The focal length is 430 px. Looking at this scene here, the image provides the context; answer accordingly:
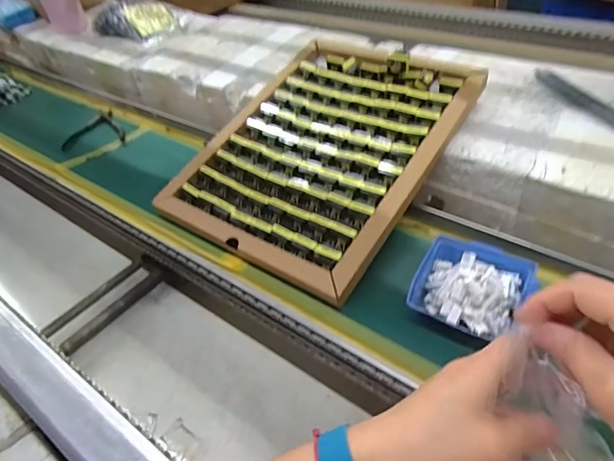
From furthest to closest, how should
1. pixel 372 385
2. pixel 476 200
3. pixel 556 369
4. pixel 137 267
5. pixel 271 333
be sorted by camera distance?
1. pixel 137 267
2. pixel 476 200
3. pixel 271 333
4. pixel 372 385
5. pixel 556 369

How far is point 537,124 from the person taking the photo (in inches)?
21.92

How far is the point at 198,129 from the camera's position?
0.806m

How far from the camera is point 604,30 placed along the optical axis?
958 millimetres

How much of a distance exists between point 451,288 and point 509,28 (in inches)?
36.51

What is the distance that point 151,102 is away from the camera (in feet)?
3.012

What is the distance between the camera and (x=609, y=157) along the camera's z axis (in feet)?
1.621

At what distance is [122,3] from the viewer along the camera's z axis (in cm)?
100.9

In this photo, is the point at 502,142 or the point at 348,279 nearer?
the point at 348,279

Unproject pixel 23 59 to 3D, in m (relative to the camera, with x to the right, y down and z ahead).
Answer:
(-0.777, -0.470, 1.183)

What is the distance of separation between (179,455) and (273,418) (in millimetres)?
107

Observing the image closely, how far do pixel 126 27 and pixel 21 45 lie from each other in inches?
14.98

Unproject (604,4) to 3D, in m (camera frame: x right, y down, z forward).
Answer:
(0.910, -0.692, 1.320)

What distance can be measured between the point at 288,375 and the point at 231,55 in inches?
25.42

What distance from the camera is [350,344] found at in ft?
1.386

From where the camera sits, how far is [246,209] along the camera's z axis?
0.542 m

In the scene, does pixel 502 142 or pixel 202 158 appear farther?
pixel 202 158

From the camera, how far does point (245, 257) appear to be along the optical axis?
1.629 feet

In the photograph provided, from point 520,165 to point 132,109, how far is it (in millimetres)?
696

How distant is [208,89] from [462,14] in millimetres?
757

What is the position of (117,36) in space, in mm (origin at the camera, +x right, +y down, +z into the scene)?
(-450, -459, 1022)

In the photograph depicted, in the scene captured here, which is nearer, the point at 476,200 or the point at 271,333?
the point at 271,333

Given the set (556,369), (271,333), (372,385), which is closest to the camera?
(556,369)
